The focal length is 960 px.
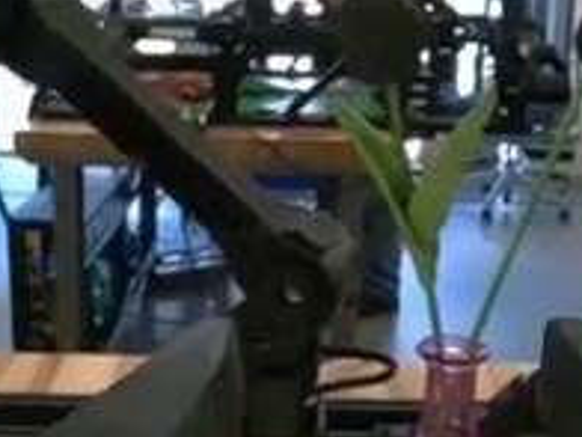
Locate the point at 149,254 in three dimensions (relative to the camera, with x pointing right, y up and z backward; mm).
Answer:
(-424, -106, -2907)

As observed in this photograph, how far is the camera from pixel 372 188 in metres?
1.97

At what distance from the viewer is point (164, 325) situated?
104.72 inches

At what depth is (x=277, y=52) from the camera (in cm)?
200.4

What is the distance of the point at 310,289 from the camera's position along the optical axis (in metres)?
0.61

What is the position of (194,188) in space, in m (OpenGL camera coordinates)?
(-0.063, 0.020, -0.629)

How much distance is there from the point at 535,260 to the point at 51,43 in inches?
133.91

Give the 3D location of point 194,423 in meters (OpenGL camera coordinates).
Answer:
(-0.008, -0.017, -0.081)

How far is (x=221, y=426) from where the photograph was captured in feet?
0.30

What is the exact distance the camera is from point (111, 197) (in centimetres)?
251.8

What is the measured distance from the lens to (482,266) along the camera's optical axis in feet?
12.05

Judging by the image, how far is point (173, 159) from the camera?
62.9 cm

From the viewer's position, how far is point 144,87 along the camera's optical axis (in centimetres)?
63.7
